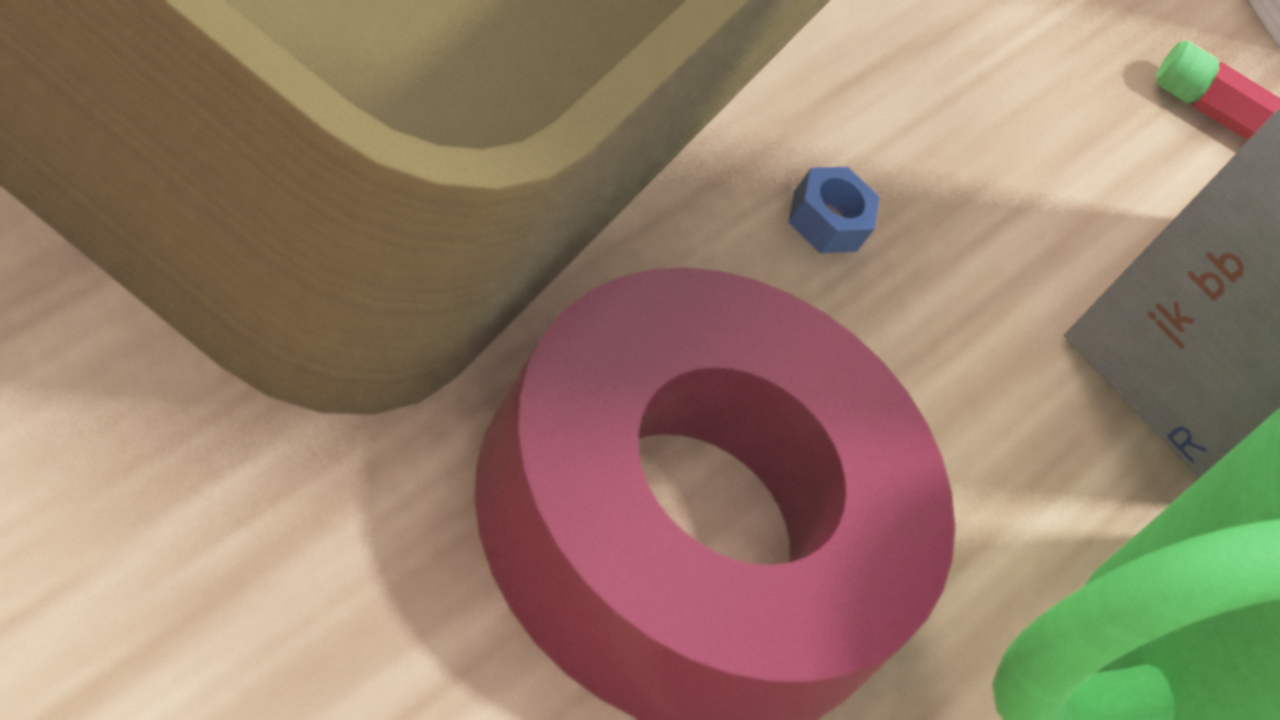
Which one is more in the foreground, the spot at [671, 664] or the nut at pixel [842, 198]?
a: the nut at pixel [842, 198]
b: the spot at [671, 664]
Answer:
b
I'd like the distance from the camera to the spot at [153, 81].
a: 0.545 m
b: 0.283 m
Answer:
b
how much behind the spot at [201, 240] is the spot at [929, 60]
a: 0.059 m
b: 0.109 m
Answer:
b
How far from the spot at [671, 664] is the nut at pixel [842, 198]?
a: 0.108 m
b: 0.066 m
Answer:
a
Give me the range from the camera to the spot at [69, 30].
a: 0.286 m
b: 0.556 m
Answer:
a
